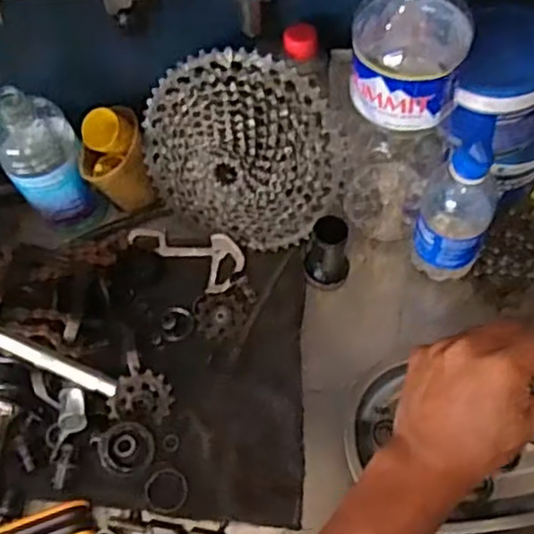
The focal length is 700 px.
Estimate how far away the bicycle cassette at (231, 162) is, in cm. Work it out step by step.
Edges: (243, 48), (243, 247)
Actual size ≈ 18.3 cm
Size in pixels = 247 - 48 = 199 px
Depth = focal length × actual size / size in pixels = 700 × 18.3 / 199 = 64.4 cm
